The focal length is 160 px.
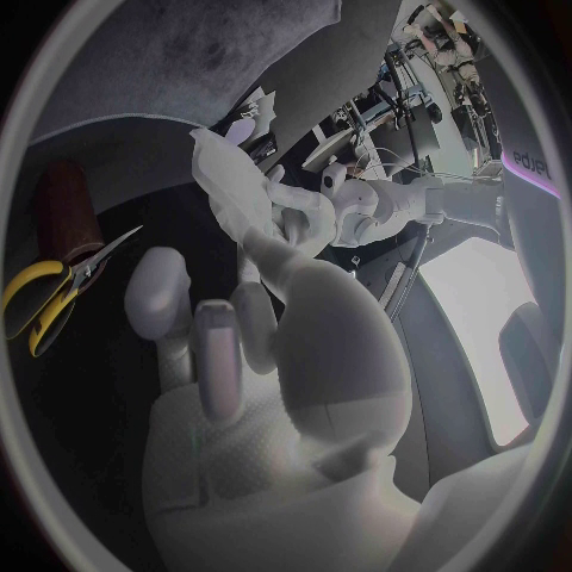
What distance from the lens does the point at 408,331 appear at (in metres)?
1.32

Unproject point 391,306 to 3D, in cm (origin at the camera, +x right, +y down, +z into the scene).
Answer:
(48.4, 7.7, 60.8)

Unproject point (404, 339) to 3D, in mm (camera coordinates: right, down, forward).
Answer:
(1245, 439, 1310)

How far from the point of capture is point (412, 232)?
6.549 ft

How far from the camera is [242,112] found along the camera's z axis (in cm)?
24.9

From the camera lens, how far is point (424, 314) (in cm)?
127.5

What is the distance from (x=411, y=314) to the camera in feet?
4.58

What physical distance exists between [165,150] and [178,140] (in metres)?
0.03

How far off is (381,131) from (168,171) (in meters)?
1.53

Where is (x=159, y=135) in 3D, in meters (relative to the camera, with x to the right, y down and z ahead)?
(-0.193, -0.188, 0.163)

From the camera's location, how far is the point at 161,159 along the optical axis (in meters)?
0.21

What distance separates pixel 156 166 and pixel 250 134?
9.21 inches

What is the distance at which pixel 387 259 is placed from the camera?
226.2cm

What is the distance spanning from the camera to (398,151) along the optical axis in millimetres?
922

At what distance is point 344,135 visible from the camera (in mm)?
1247
